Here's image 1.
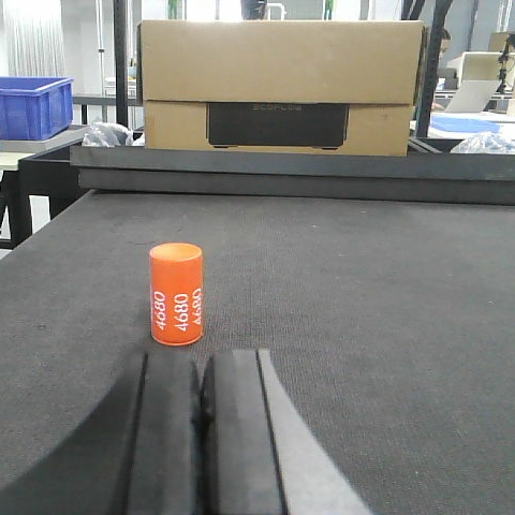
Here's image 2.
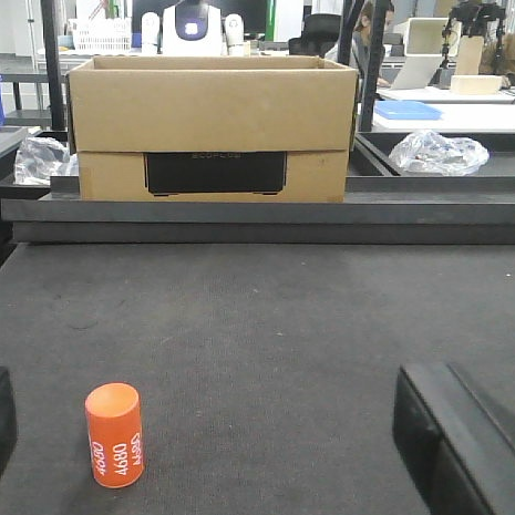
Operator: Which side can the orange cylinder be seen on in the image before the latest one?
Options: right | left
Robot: left
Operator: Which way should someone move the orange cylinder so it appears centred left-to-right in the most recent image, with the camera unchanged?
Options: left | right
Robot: right
